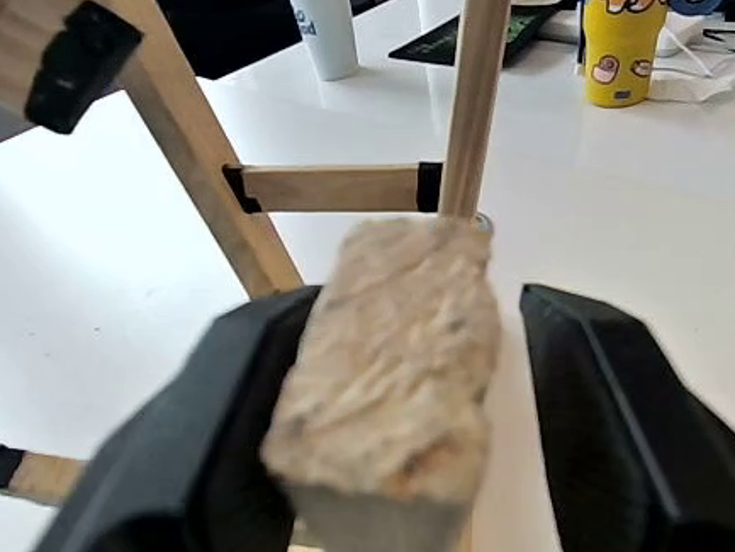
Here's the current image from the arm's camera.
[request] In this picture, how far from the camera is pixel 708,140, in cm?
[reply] 46.8
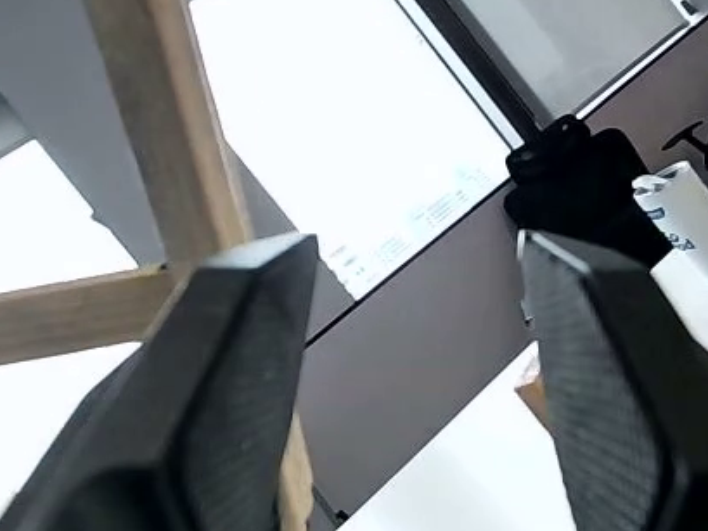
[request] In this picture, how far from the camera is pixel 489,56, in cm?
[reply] 210.6
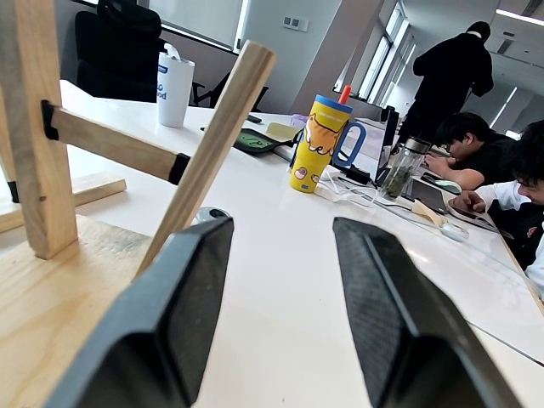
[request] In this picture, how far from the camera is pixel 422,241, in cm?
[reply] 57.8
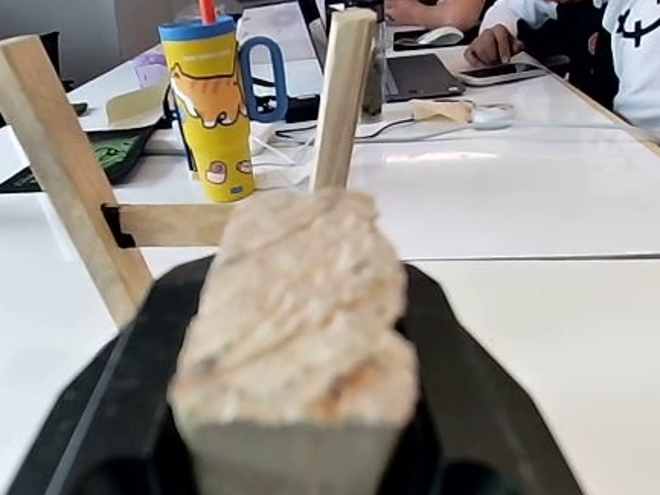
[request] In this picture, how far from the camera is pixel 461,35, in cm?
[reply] 121.2
